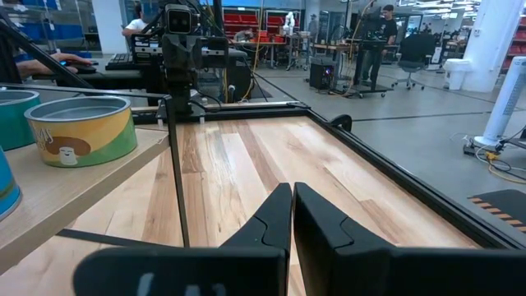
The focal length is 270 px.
For alignment with the bluish-topped can at pixel (10,189), what lateral step should the arm take? In cm, please.
Answer:
Left 14.5 cm.
gripper pushed 1.2 cm where it points... still short of the bluish-topped can at pixel (10,189)? Reply YES or NO.
Answer:
YES.
